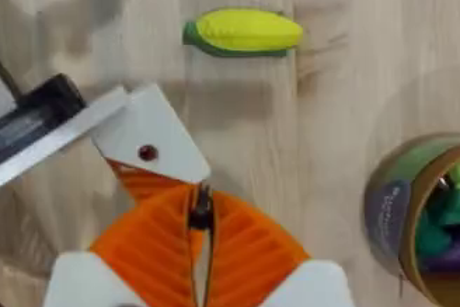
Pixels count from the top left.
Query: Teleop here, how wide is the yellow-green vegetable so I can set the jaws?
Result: Somewhere near 3.5 centimetres.
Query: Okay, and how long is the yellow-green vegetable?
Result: Best guess, 9.2 centimetres.
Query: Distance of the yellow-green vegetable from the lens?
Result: Around 38.5 centimetres.
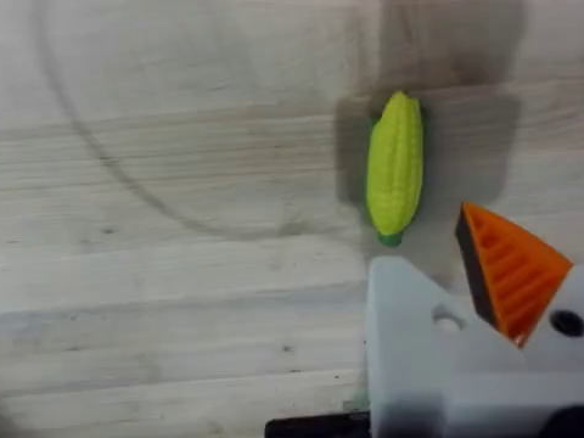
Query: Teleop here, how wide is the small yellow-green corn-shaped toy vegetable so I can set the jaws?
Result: Somewhere near 3.3 centimetres.
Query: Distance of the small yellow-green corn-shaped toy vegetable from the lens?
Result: Around 25.2 centimetres.
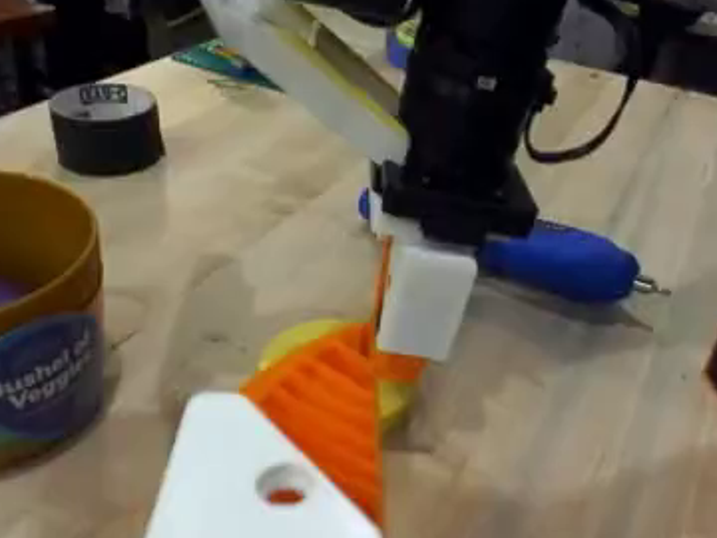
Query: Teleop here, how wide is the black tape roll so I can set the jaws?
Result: Somewhere near 8.2 centimetres.
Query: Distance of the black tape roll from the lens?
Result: Around 56.9 centimetres.
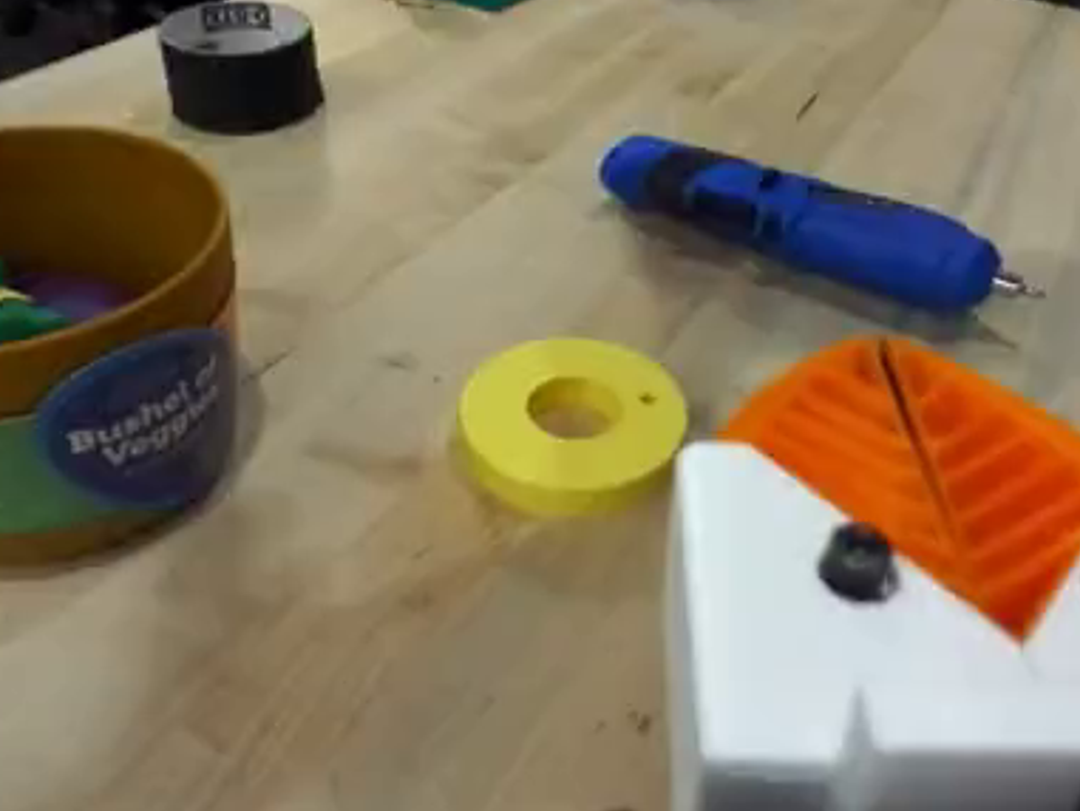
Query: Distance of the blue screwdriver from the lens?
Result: Around 49.5 centimetres.
